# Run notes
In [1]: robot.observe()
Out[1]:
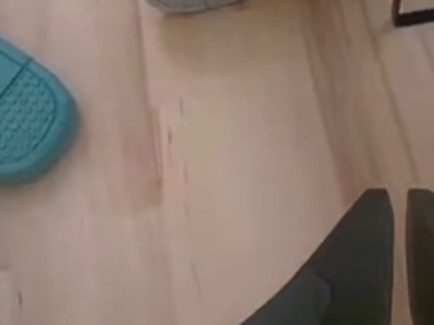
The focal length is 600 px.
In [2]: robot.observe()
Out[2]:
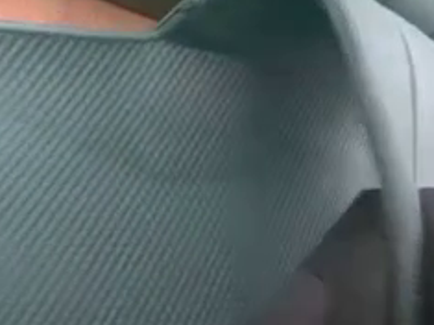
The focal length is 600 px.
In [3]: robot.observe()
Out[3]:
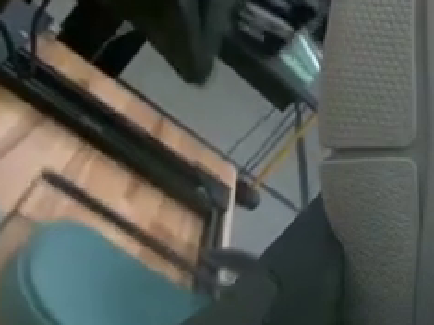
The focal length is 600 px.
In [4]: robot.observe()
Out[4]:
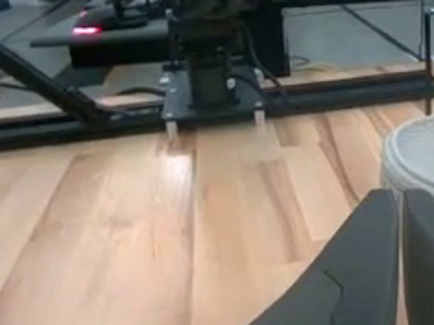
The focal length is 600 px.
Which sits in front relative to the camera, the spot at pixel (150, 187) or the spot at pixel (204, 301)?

the spot at pixel (204, 301)

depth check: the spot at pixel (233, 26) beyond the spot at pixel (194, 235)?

yep

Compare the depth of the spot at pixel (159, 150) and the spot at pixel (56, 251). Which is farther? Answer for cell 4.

the spot at pixel (159, 150)

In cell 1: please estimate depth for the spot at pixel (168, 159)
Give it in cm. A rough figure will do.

41 centimetres

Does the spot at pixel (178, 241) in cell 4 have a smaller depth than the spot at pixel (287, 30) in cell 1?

nope

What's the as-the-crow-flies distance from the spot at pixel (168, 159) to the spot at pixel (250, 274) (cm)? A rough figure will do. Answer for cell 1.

9 centimetres

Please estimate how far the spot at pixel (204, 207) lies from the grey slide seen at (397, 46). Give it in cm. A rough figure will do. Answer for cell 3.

74 centimetres

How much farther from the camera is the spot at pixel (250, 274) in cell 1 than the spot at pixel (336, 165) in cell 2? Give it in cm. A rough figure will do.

23 centimetres

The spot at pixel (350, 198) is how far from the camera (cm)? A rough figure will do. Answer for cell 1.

38 centimetres

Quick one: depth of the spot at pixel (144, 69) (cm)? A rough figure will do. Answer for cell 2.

14 centimetres

